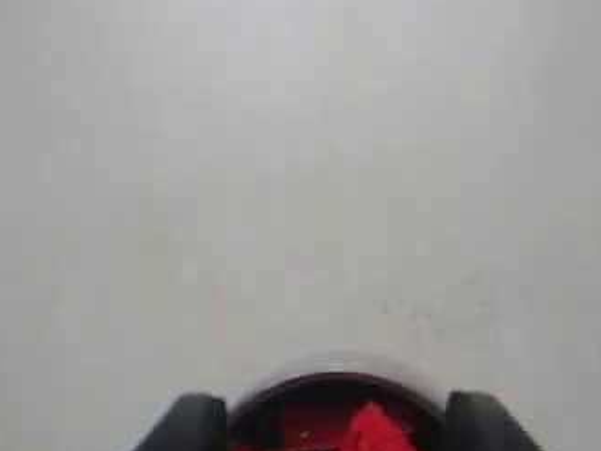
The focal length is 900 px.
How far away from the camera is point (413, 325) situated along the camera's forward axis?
10.32 inches

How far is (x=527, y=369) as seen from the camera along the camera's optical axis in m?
0.258

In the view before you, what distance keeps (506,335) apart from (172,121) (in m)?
0.120

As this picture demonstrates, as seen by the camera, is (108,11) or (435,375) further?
(108,11)

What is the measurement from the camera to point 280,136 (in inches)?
10.83

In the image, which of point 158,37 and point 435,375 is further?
point 158,37

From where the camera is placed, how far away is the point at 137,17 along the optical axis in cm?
28.6

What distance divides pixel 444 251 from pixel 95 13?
13.2cm

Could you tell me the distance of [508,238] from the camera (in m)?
0.264

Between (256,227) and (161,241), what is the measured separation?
0.095 feet

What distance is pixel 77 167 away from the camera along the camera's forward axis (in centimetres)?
27.9

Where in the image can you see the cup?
(335,371)

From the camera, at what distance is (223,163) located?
0.275 meters

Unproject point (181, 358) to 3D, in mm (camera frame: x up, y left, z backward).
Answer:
(-39, 35, -266)

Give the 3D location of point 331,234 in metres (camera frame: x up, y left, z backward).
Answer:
(-0.003, -0.009, -0.269)

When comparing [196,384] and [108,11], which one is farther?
[108,11]

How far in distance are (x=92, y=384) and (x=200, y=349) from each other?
1.29 inches

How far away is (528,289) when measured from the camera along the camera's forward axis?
10.28 inches
